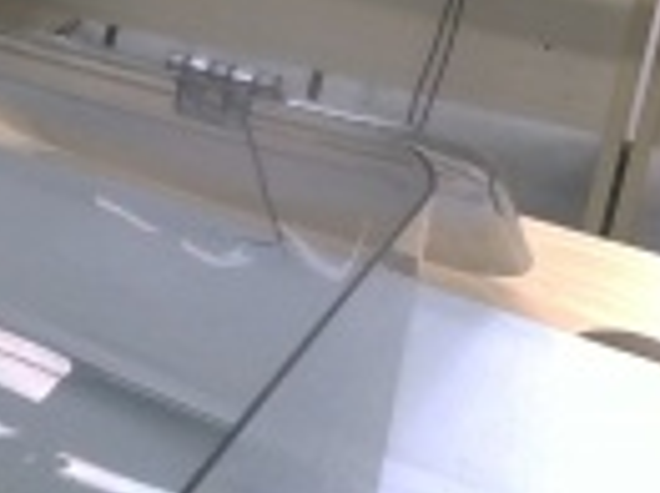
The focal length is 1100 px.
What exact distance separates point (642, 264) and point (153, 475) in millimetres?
235

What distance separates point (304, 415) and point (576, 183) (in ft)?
5.567

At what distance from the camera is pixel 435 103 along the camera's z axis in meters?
1.553

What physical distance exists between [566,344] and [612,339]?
5.6 cm

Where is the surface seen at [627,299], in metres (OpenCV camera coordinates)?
(0.109, 0.018, 0.423)

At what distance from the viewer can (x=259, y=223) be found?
0.903ft

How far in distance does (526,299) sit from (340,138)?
180mm

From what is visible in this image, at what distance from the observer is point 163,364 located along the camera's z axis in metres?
0.314

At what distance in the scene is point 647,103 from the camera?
1.466 metres

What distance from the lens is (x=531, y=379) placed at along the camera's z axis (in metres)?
0.336

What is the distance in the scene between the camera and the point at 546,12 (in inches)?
56.64

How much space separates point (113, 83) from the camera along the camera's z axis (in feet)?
0.903

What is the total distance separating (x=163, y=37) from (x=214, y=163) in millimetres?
1440

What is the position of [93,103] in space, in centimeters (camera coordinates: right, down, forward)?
(-6.2, -3.8, 28.1)

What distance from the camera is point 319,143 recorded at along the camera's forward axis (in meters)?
0.258

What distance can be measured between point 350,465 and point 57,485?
3.43 inches

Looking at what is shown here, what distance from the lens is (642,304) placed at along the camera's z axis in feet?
1.384

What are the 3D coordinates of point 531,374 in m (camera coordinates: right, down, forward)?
(0.058, 0.037, 0.337)
